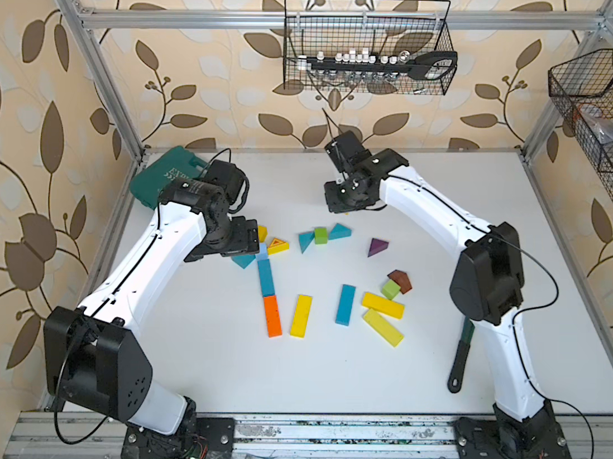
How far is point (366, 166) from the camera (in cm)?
68.9
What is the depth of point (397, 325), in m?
0.899
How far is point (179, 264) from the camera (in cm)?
53.6
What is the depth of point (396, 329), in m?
0.890
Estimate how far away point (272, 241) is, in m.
1.004
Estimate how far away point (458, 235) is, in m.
0.576
